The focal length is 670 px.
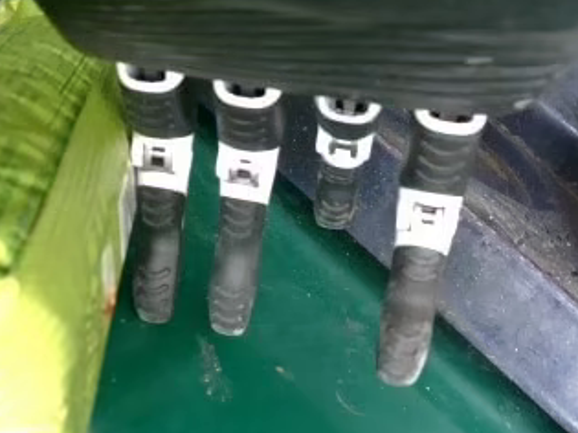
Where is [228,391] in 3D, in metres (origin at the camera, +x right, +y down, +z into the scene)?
(-0.015, 0.043, 0.162)

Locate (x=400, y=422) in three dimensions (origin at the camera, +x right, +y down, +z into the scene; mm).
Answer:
(32, 60, 187)

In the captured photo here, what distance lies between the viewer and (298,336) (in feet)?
0.633

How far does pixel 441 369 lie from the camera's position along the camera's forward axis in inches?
8.56

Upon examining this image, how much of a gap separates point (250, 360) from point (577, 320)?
111 millimetres

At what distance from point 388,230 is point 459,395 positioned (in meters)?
0.062

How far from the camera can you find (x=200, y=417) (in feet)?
0.496

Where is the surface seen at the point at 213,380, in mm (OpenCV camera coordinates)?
(-19, 41, 163)

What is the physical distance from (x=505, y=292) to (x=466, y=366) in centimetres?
2.9

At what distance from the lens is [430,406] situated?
0.655 feet

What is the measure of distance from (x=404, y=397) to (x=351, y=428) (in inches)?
1.18

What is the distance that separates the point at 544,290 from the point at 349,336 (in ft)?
0.223

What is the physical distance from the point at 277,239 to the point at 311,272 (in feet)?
0.056

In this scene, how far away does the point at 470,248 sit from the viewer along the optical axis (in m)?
0.224

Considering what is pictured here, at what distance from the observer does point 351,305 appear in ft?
0.715

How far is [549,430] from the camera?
0.217 meters

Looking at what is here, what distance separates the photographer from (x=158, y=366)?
158 mm

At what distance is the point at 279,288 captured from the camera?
0.207 metres
